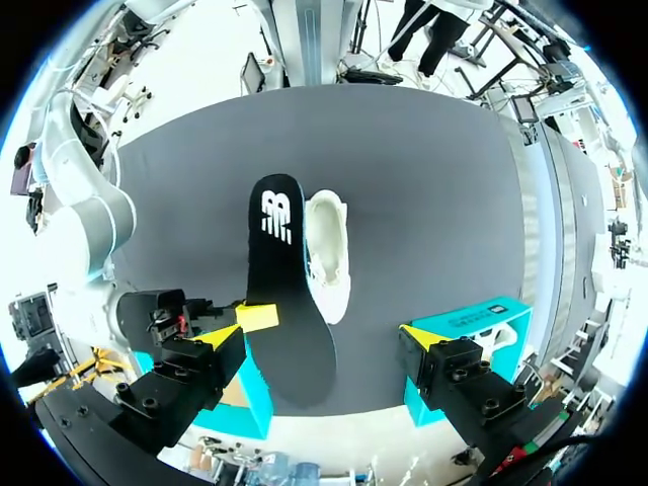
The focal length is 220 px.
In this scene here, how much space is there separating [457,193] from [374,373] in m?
0.55

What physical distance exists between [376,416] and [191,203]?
84.7 cm

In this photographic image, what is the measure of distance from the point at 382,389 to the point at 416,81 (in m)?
1.88

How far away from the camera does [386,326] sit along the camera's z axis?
19.93 inches

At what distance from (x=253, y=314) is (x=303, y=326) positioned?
5.0cm

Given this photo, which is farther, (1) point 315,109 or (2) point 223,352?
(1) point 315,109

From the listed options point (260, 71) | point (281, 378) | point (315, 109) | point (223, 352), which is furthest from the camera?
point (260, 71)

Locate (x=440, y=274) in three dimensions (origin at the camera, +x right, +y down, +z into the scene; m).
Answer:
(0.310, 0.070, 0.498)

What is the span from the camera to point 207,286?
500 mm

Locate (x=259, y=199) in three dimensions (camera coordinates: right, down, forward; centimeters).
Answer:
(-6.6, -5.0, 21.3)

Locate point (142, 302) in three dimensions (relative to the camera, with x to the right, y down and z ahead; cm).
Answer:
(-18.4, 5.5, 15.5)

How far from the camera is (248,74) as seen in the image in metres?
0.78

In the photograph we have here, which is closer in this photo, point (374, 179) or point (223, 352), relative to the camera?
point (223, 352)

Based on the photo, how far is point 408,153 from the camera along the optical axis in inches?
18.84

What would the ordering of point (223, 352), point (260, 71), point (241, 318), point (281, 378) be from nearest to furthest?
point (223, 352) < point (241, 318) < point (281, 378) < point (260, 71)

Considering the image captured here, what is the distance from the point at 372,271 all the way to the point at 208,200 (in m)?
0.45

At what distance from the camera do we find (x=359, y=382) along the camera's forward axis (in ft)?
1.70

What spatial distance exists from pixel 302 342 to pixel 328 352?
0.094 feet

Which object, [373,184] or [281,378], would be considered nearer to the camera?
[281,378]

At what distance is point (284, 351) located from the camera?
0.20 m

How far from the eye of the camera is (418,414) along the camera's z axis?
39.4 centimetres

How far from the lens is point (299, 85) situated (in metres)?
0.77

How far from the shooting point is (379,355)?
0.51 meters
